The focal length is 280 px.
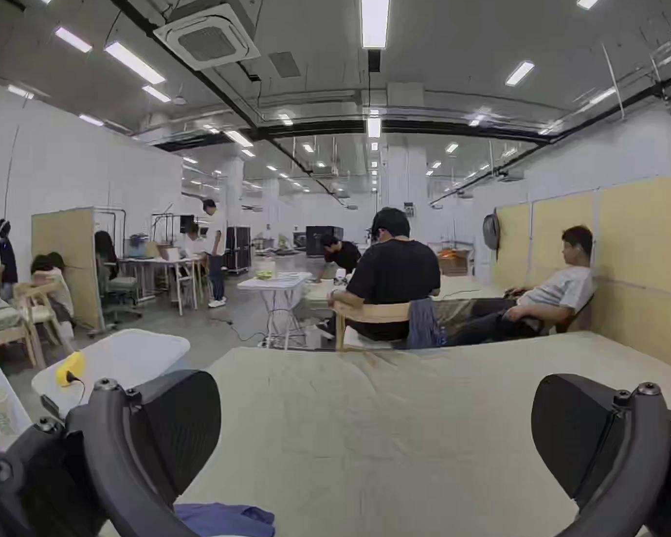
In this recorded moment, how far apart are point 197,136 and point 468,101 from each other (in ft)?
26.266

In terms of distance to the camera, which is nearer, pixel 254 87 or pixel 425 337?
pixel 425 337

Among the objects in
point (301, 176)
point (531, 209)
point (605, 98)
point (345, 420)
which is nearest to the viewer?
point (345, 420)

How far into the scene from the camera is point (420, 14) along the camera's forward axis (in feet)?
11.425

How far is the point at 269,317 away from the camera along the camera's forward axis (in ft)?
7.695

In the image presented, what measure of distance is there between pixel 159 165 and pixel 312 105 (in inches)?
164.78

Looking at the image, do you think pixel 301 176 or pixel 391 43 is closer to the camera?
pixel 391 43

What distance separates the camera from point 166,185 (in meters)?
5.793

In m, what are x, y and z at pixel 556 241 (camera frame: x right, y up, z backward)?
(1.926, 0.187, -1.894)

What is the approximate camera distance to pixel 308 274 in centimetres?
238.5

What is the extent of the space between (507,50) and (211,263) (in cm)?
730.1

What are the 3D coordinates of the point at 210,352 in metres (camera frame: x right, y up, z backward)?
(-1.204, -0.815, -2.455)

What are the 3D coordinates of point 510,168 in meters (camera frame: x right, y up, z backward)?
(6.429, 3.655, -8.340)

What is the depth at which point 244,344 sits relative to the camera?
2709mm

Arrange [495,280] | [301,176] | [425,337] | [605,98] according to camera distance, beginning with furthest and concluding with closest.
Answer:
[301,176] → [605,98] → [495,280] → [425,337]

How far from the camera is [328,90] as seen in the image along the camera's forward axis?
22.005 ft

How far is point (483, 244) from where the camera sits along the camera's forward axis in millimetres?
3633

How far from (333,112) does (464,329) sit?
6535mm

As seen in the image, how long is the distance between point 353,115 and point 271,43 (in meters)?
2.751

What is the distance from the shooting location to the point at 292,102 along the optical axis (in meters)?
6.497

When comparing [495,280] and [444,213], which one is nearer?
[495,280]

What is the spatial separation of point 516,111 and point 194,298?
9.609m

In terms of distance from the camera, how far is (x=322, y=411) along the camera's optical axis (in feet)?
2.834
